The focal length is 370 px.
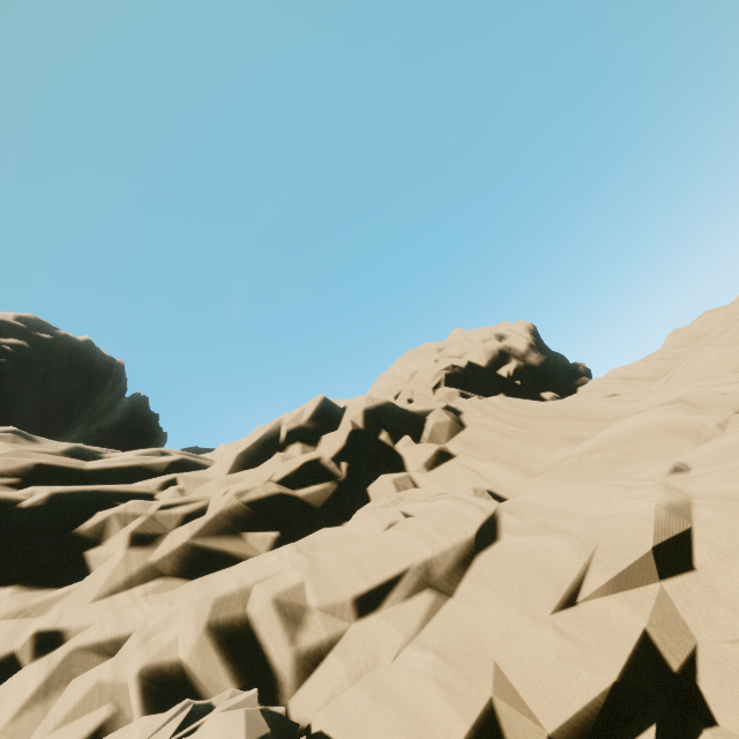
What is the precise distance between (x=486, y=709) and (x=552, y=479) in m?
6.79

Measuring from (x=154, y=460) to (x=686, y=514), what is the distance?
1571cm

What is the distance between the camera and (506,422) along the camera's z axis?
42.4 feet

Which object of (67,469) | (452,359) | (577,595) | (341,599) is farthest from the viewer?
(452,359)

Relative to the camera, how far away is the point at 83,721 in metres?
6.02

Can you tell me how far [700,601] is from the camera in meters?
4.72

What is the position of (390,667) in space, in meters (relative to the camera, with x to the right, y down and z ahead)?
(0.29, 4.09, 5.06)

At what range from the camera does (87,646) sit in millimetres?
7121

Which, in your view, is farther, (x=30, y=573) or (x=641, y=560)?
(x=30, y=573)

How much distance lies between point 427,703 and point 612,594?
2941mm

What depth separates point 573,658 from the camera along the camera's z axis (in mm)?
4449

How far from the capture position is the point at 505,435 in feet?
40.6

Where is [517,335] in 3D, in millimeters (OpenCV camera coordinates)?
(9851, -2261, 24531)

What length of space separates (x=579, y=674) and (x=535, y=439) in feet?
26.5

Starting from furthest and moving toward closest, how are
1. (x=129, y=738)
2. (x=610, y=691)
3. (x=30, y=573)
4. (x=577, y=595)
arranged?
(x=30, y=573), (x=577, y=595), (x=129, y=738), (x=610, y=691)

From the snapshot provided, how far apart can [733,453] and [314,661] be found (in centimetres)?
769

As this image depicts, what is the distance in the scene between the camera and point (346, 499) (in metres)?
12.1

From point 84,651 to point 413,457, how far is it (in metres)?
9.20

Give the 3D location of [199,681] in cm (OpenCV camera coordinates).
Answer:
(-277, 509, 602)

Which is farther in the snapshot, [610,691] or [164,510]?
[164,510]

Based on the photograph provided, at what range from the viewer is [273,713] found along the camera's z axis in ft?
16.8

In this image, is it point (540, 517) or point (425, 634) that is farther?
point (540, 517)

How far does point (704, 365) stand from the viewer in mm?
14359
